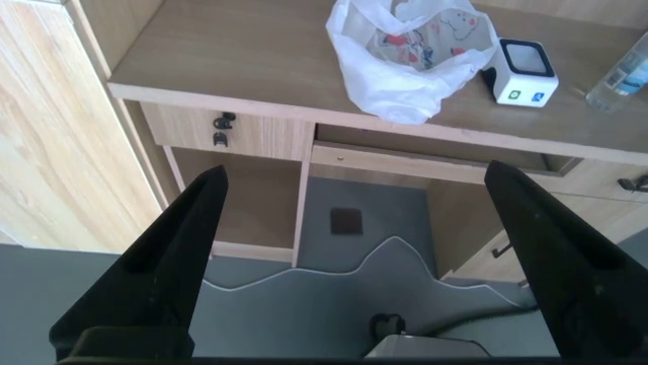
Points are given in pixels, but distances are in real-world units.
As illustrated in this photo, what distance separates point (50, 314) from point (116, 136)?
0.703 meters

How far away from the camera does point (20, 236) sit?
0.916m

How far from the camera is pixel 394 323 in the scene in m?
1.003

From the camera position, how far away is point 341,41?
51.9 centimetres

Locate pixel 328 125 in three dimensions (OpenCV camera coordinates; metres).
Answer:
(0.012, -0.132, 0.656)

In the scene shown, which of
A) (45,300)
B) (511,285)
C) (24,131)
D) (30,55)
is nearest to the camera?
(30,55)

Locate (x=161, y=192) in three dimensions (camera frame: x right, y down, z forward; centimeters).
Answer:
(-36.7, 0.1, 75.1)

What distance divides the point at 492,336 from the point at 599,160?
699mm

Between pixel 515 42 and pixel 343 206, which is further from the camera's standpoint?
pixel 343 206

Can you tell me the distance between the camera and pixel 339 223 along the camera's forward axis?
1.225 metres

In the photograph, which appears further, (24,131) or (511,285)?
(511,285)

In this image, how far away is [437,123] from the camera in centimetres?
55.1

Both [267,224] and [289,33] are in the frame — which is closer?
[289,33]

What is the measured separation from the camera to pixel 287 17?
684 mm

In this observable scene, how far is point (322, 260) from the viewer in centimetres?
114.1

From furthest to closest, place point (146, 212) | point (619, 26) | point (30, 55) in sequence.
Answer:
point (619, 26) → point (146, 212) → point (30, 55)

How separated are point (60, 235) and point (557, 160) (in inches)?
48.70

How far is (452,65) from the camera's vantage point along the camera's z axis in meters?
0.519

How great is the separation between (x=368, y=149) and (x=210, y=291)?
0.718 meters

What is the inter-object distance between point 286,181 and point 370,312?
0.516 m

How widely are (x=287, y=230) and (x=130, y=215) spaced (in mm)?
438

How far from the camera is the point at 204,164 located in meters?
0.865

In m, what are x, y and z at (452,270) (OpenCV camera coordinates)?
(0.419, 0.253, 1.064)
